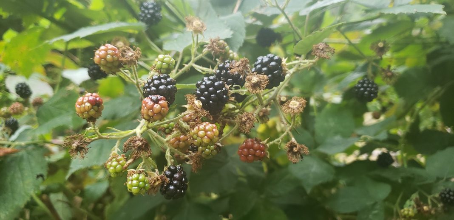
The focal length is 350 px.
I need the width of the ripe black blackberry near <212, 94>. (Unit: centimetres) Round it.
2 centimetres
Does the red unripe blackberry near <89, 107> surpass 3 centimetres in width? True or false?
false
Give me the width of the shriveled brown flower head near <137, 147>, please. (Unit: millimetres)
15 millimetres
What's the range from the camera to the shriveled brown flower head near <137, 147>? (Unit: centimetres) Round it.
19 centimetres
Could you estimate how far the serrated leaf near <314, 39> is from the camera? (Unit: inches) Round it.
9 inches
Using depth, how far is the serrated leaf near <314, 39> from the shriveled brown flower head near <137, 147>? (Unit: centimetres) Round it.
13 centimetres
